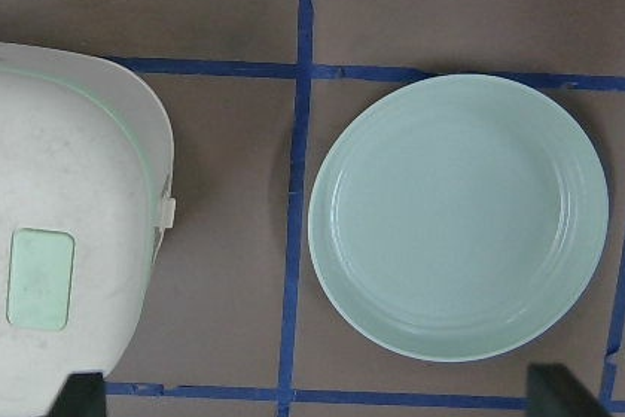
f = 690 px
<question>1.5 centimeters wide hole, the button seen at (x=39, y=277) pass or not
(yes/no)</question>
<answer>no</answer>
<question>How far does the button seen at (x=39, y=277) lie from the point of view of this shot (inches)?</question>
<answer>11.8</answer>
